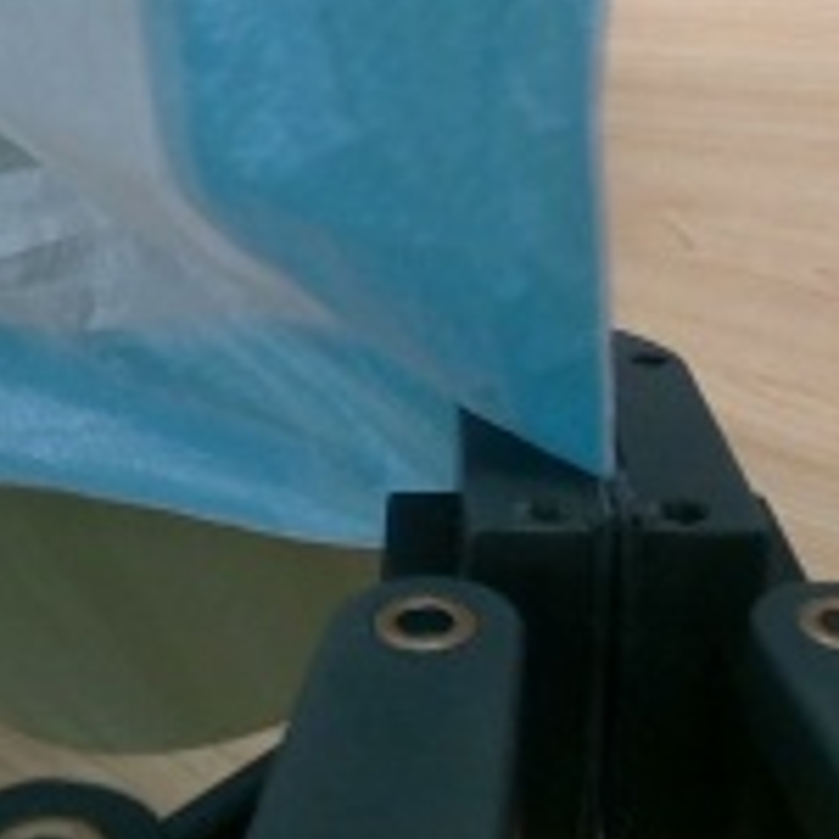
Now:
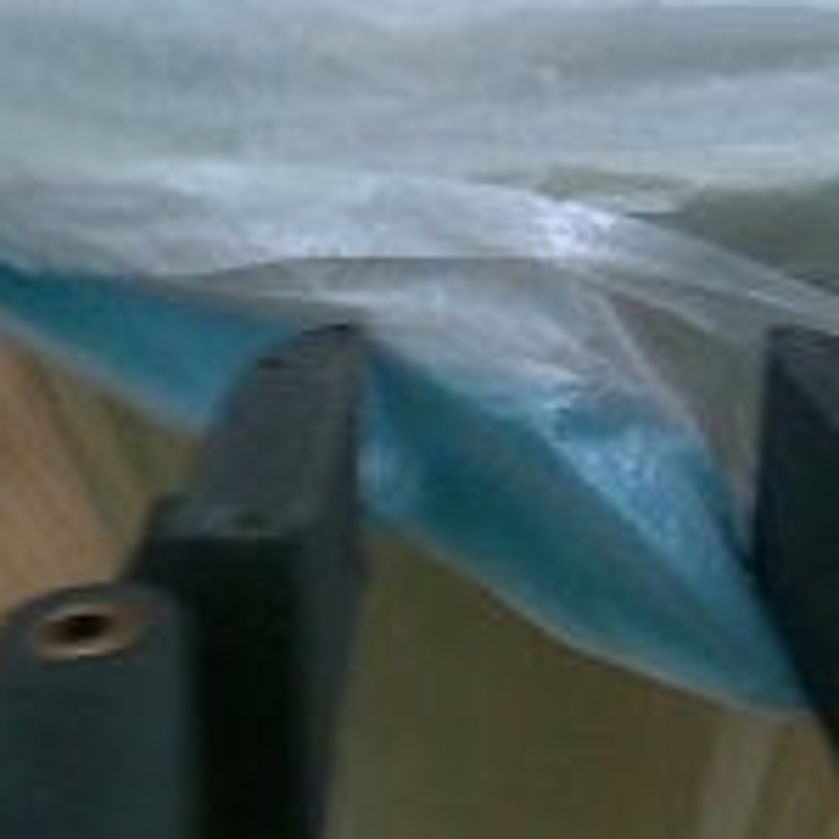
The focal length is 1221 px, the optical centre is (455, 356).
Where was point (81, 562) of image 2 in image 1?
out of view
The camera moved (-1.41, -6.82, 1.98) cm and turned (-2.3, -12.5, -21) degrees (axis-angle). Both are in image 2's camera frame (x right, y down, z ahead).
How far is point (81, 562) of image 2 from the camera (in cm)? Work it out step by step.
Same point in image 1: out of view, so can't triangulate
Estimated depth ~ 34.4 cm
